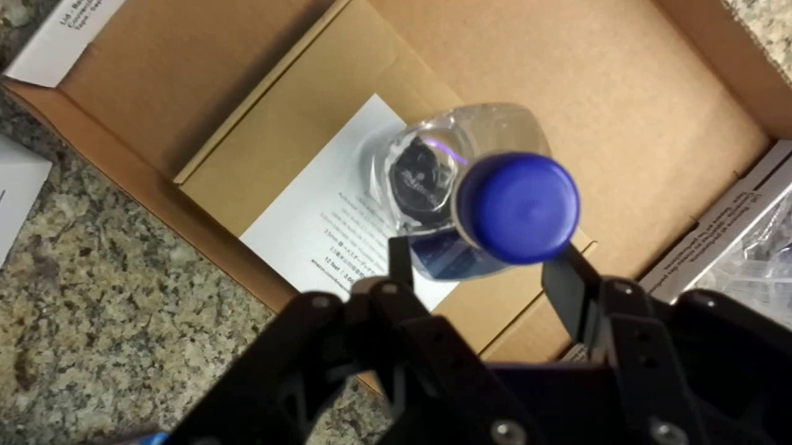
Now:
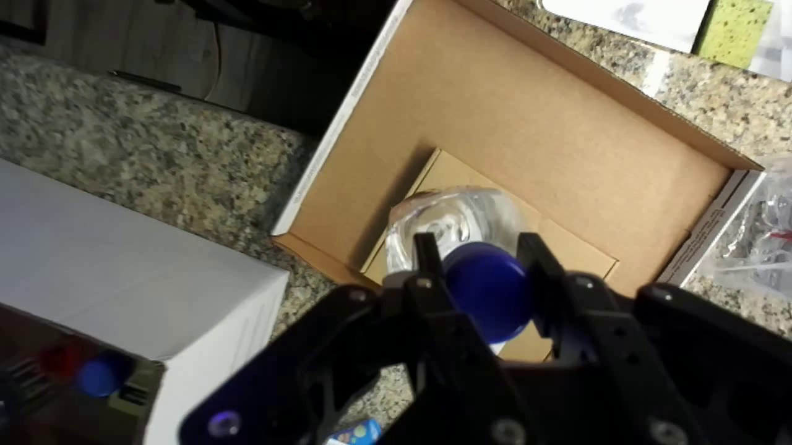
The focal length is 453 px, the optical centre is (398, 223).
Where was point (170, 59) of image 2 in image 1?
out of view
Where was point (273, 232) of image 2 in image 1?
[11, 72]
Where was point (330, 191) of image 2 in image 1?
[150, 31]
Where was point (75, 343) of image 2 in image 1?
out of view
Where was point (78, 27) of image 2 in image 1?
out of view
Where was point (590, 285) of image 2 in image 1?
on the gripper
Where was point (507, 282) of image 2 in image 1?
moved
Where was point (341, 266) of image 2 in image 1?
[147, 170]
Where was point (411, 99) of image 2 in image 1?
out of view
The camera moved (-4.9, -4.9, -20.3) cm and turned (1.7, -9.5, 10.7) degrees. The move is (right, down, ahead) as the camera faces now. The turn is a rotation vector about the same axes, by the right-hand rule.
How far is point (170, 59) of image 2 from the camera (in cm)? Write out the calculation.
Same point in image 1: out of view, so can't triangulate
Depth ~ 136.4 cm
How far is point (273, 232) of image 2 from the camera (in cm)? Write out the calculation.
Same point in image 1: (11, 72)
Lens distortion: small
Corrected for the turn = (11, 72) rotated by (-1.7, 9.5, -10.7) degrees = (111, 162)
Parallax in x = 111 - 273 = -162 px
Pixels from centre = 111 - 398 = -287 px
Depth = (focal length * move right - pixels from centre * move ahead) / parallax = (453 * (-4.9) - (-287) * (-20.3)) / (-162) = (-2219.7 - 5826.1) / (-162) = -8045.8 / (-162) = 49.7 cm
